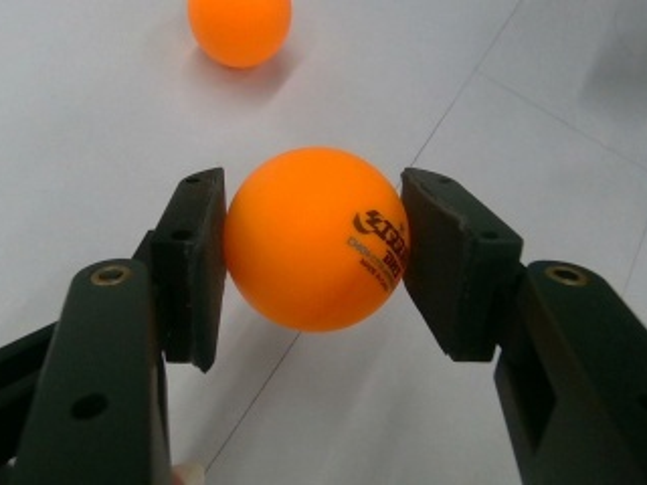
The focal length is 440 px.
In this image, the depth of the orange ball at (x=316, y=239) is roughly 0.07 m.
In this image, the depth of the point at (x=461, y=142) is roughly 0.19 m.
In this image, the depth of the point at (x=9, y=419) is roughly 0.06 m.
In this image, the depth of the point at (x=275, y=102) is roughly 0.18 m.
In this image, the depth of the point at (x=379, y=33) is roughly 0.21 m.
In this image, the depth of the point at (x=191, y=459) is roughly 0.12 m.
